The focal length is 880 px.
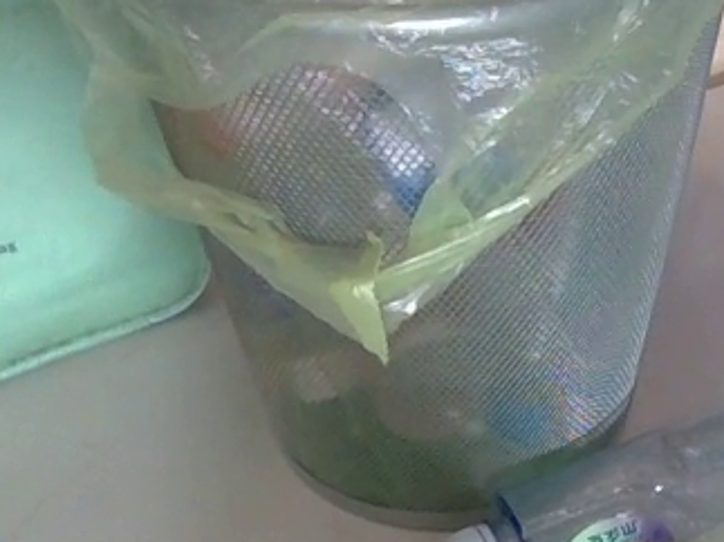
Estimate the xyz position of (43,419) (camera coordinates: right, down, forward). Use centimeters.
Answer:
(-18.3, 8.7, 53.1)

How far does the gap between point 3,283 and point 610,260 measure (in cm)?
34.2

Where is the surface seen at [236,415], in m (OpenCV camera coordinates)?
(-0.071, 0.084, 0.517)

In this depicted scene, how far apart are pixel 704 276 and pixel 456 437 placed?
0.27 meters

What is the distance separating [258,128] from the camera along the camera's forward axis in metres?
0.27

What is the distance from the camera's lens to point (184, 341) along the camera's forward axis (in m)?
0.57

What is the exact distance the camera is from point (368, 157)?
26.1cm

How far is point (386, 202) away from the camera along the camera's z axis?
27.6 centimetres

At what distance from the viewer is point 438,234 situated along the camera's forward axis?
28.7 centimetres

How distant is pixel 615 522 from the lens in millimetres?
379

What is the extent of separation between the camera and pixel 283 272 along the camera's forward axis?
1.028 feet

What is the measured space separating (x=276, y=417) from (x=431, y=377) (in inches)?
4.95

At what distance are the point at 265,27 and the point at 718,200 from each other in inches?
19.12

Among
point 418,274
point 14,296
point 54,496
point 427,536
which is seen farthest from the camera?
point 14,296

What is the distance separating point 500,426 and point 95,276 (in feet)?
0.90

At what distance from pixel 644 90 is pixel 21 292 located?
0.38m

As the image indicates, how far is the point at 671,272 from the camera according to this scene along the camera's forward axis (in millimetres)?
579

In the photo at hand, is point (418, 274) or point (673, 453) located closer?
point (418, 274)

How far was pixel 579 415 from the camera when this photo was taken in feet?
1.35

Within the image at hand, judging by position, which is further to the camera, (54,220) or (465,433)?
(54,220)

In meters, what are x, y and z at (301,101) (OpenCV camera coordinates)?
(-0.016, -0.046, 0.252)

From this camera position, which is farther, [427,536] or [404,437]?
[427,536]

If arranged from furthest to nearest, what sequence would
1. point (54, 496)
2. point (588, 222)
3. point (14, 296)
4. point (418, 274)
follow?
point (14, 296), point (54, 496), point (588, 222), point (418, 274)
